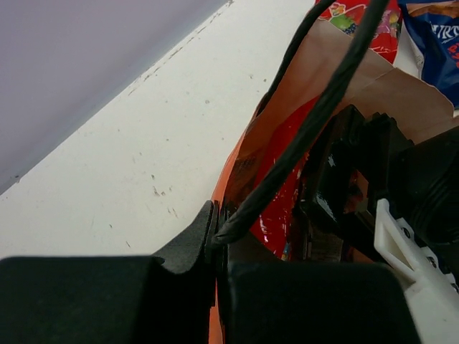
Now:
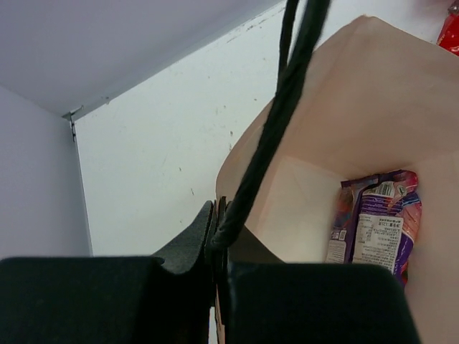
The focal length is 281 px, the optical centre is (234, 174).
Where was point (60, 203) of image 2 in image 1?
out of view
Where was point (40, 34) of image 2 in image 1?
out of view
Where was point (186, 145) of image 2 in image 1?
[111, 200]
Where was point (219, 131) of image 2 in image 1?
[140, 178]
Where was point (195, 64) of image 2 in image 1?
[103, 121]
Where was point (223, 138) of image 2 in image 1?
[146, 183]
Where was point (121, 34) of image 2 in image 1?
[16, 110]
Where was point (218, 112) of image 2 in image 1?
[135, 160]
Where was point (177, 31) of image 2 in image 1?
[77, 94]
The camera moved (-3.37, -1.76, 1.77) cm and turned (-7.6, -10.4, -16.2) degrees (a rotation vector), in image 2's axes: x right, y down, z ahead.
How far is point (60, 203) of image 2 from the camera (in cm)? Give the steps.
In image 1: out of view, so can't triangulate
Depth ≈ 52.5 cm
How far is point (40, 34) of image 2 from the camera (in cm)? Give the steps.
In image 1: out of view, so can't triangulate
Depth ≈ 46.7 cm
